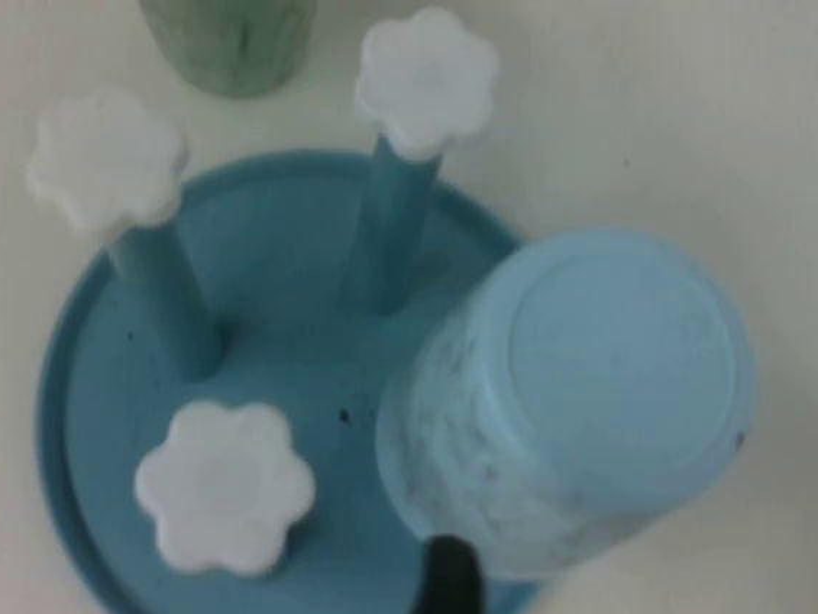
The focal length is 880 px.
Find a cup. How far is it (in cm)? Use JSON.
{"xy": [572, 407], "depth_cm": 17.7}
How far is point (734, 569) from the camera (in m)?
0.315
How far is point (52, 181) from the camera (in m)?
0.176
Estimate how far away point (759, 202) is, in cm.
35.7
